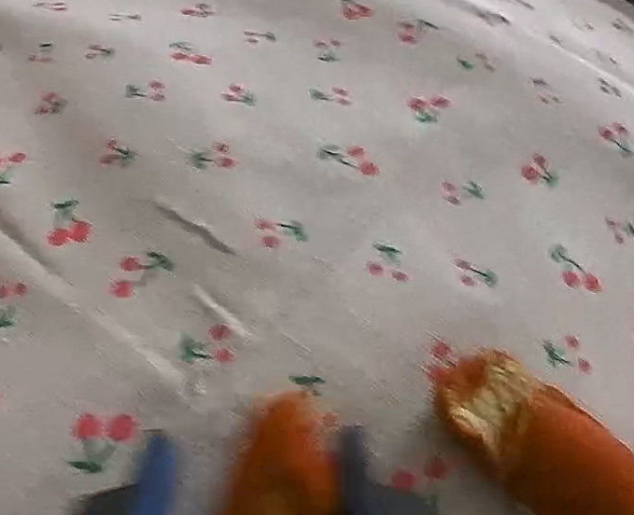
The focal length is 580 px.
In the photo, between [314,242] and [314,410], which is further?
[314,242]

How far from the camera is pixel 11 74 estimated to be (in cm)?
19.3

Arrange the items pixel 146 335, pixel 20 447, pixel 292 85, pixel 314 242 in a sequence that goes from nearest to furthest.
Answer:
pixel 20 447, pixel 146 335, pixel 314 242, pixel 292 85

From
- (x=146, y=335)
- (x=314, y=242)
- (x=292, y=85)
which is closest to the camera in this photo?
(x=146, y=335)

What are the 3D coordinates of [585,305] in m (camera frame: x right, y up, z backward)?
(0.079, -0.012, -0.155)

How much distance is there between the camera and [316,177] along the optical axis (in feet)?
0.566

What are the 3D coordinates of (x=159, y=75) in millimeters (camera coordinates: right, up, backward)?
(-56, 67, -197)

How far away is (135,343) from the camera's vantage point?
0.135m

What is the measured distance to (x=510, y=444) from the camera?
11.6cm

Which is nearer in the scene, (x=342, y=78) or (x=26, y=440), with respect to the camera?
(x=26, y=440)

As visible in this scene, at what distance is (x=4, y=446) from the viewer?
0.378 ft

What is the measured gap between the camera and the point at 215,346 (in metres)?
0.137

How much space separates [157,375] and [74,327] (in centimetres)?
2.7

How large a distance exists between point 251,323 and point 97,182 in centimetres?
6.8

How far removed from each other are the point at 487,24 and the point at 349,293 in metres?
0.155

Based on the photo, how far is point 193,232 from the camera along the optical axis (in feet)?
0.512

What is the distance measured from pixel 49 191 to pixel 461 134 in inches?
5.35

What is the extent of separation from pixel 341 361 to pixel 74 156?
0.106 meters

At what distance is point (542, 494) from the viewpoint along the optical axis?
11.2cm

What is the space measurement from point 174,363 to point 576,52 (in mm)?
217

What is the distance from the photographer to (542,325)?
150 mm

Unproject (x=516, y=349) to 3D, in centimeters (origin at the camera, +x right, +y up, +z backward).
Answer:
(5.3, -2.3, -14.4)
